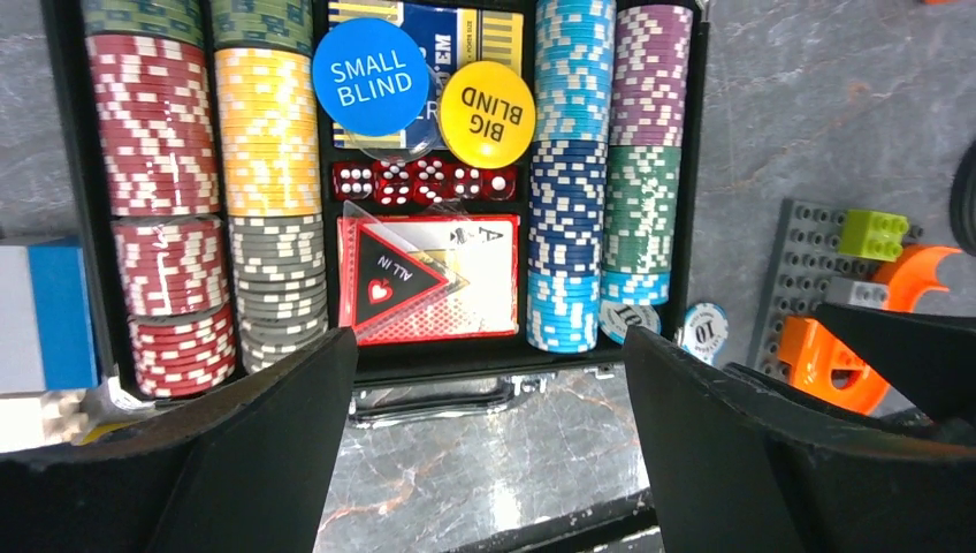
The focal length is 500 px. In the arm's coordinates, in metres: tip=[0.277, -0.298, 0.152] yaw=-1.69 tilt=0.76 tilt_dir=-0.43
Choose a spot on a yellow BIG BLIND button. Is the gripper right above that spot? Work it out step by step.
Yellow BIG BLIND button: at (486, 115)
Going straight down, the gripper lands at: (432, 284)
Gap right in the image ≈ 0.028 m
Gap up in the image ≈ 0.081 m
Image right, in the arm's axes = (cos(yaw), sin(yaw)) = (cos(-1.69), sin(-1.69)) = (-0.119, -0.993)
Image up, in the arm's axes = (-sin(yaw), cos(yaw)) = (0.993, -0.119)
Move = gap right * image right + gap up * image up = 0.028 * (-0.119, -0.993) + 0.081 * (0.993, -0.119) = (0.077, -0.037) m
Target = tip + move = (0.277, -0.298) + (0.077, -0.037) = (0.354, -0.335) m
Distance to move = sqrt(0.077^2 + (-0.037)^2) = 0.085 m
Lined up (within 0.02 m)? 0.085 >= 0.02, so no
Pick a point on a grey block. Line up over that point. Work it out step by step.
Grey block: at (869, 294)
Going straight down, the gripper lands at: (432, 284)
Gap right in the image ≈ 0.302 m
Gap up in the image ≈ -0.023 m
Image right, in the arm's axes = (cos(yaw), sin(yaw)) = (cos(-1.69), sin(-1.69)) = (-0.119, -0.993)
Image up, in the arm's axes = (-sin(yaw), cos(yaw)) = (0.993, -0.119)
Move = gap right * image right + gap up * image up = 0.302 * (-0.119, -0.993) + (-0.023) * (0.993, -0.119) = (-0.059, -0.297) m
Target = tip + move = (0.277, -0.298) + (-0.059, -0.297) = (0.218, -0.595) m
Distance to move = sqrt((-0.059)^2 + (-0.297)^2) = 0.303 m
Lined up before the move (within 0.02 m)? 0.303 >= 0.02, so no
